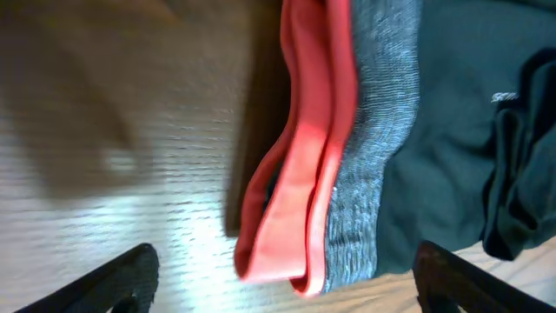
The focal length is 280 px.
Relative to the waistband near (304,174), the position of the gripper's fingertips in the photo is lower.
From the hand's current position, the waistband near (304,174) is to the right.
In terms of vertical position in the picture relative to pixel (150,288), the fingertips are further up.
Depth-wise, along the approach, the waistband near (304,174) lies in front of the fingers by 3.4 cm.
